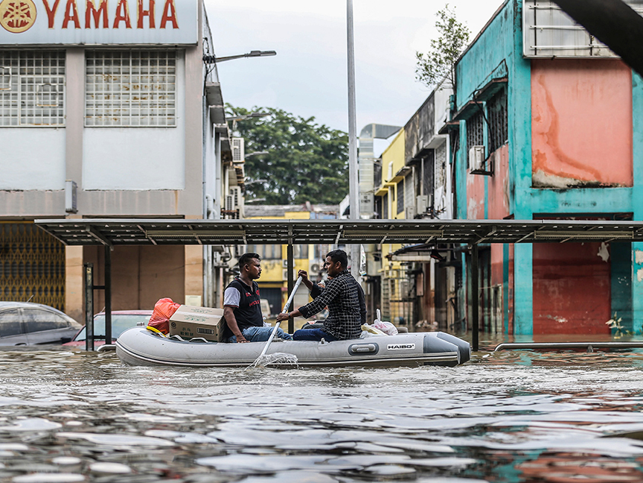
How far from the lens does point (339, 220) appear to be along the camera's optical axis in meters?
13.6

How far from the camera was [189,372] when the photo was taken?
1123 cm

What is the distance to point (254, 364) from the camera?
11.5 meters

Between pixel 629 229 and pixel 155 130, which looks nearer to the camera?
pixel 629 229

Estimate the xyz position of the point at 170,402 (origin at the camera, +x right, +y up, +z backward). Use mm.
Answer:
(-1277, -1366, -7755)

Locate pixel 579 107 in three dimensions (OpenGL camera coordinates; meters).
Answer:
(6.08, 3.15, -21.60)

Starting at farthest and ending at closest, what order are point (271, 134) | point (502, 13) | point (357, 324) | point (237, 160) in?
1. point (271, 134)
2. point (237, 160)
3. point (502, 13)
4. point (357, 324)

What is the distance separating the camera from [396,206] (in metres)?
41.7

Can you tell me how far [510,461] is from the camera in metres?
4.93

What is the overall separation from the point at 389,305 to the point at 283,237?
96.5ft

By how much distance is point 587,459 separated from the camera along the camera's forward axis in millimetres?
4949

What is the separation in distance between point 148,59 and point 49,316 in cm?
839

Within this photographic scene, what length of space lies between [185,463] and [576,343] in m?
10.5

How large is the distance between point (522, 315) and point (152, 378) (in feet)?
42.7

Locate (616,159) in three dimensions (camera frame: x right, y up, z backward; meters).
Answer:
(6.94, 1.92, -21.52)

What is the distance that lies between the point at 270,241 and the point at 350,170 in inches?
298

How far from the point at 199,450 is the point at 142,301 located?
21596mm

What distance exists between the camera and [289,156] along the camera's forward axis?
61.5 metres

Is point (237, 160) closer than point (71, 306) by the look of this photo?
No

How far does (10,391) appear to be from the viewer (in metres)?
8.88

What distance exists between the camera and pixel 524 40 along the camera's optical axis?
70.2 ft

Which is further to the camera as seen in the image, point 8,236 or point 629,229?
point 8,236

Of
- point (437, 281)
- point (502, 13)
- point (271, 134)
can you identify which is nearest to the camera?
point (502, 13)
